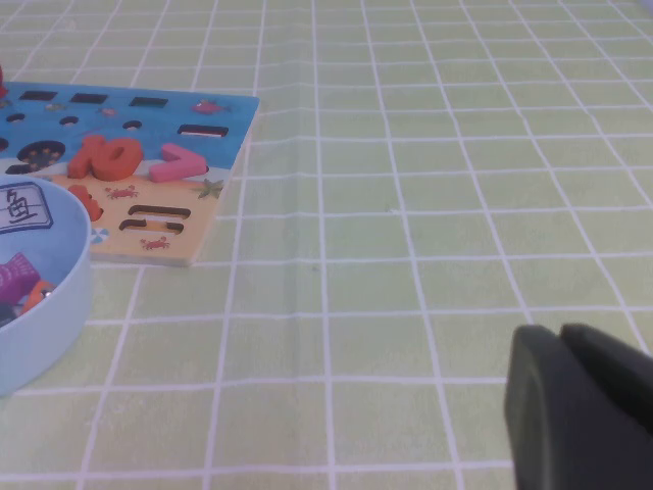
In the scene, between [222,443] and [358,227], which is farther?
[358,227]

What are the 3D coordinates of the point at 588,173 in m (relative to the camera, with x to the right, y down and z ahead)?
(0.165, -0.048, 0.380)

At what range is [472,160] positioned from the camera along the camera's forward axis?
391 millimetres

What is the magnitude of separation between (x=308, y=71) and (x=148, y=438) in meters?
0.33

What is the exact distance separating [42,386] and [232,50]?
339mm

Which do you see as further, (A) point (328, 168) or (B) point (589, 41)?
(B) point (589, 41)

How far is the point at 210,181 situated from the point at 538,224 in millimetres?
190

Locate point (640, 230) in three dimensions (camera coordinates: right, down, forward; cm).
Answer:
(17.5, -1.2, 33.9)

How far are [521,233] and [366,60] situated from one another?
0.23 meters

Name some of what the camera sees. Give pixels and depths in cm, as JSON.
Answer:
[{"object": "bare tablecloth", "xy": [429, 204], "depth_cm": 35.9}]

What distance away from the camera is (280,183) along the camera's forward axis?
0.38m

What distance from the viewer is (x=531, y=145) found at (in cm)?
40.3

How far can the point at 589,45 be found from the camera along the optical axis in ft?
1.69

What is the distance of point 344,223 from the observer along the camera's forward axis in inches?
13.66

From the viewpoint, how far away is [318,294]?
0.30 m

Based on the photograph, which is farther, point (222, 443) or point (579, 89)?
point (579, 89)

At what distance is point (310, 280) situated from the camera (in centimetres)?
31.3

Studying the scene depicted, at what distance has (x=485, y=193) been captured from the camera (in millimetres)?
366
